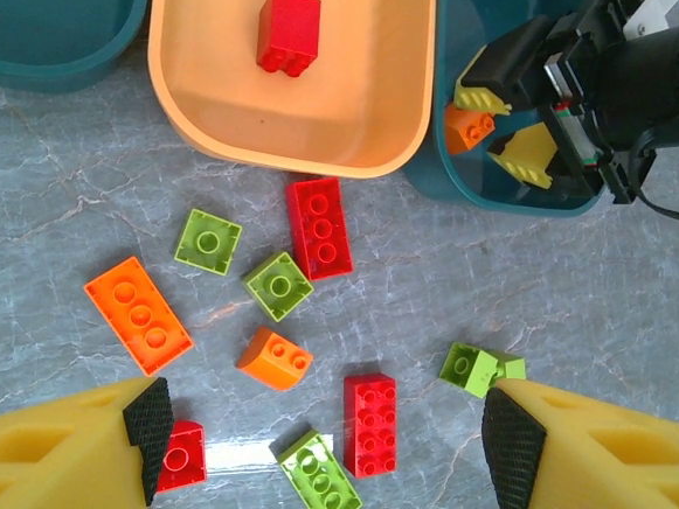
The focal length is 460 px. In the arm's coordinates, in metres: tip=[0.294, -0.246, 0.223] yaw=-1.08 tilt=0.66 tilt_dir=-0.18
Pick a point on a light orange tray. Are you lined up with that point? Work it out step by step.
Light orange tray: at (352, 118)
Where the gripper would land, going straight down: (182, 303)
Gap right in the image ≈ 0.116 m
Gap up in the image ≈ 0.126 m
Image right, in the arm's axes = (cos(yaw), sin(yaw)) = (cos(-1.08), sin(-1.08)) = (0.471, -0.882)
Image up, in the arm's axes = (-sin(yaw), cos(yaw)) = (0.882, 0.471)
Move = gap right · image right + gap up · image up = 0.116 · (0.471, -0.882) + 0.126 · (0.882, 0.471) = (0.166, -0.043) m
Target = tip + move = (0.294, -0.246) + (0.166, -0.043) = (0.460, -0.289) m
Distance to move = √(0.166² + (-0.043)²) = 0.171 m
Lined up (within 0.02 m)? 0.171 ≥ 0.02, so no
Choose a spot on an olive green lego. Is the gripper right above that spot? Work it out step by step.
Olive green lego: at (208, 239)
Where the gripper would land, going straight down: (182, 303)
Gap right in the image ≈ 0.013 m
Gap up in the image ≈ 0.039 m
Image right, in the arm's axes = (cos(yaw), sin(yaw)) = (cos(-1.08), sin(-1.08)) = (0.471, -0.882)
Image up, in the arm's axes = (-sin(yaw), cos(yaw)) = (0.882, 0.471)
Move = gap right · image right + gap up · image up = 0.013 · (0.471, -0.882) + 0.039 · (0.882, 0.471) = (0.041, 0.007) m
Target = tip + move = (0.294, -0.246) + (0.041, 0.007) = (0.335, -0.239) m
Distance to move = √(0.041² + 0.007²) = 0.042 m
Lined up (within 0.02 m)? 0.042 ≥ 0.02, so no
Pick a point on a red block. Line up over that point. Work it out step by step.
Red block: at (289, 13)
Where the gripper would land, going straight down: (182, 303)
Gap right in the image ≈ 0.057 m
Gap up in the image ≈ 0.177 m
Image right, in the arm's axes = (cos(yaw), sin(yaw)) = (cos(-1.08), sin(-1.08)) = (0.471, -0.882)
Image up, in the arm's axes = (-sin(yaw), cos(yaw)) = (0.882, 0.471)
Move = gap right · image right + gap up · image up = 0.057 · (0.471, -0.882) + 0.177 · (0.882, 0.471) = (0.183, 0.033) m
Target = tip + move = (0.294, -0.246) + (0.183, 0.033) = (0.477, -0.213) m
Distance to move = √(0.183² + 0.033²) = 0.186 m
Lined up before moving (within 0.02 m)? 0.186 ≥ 0.02, so no
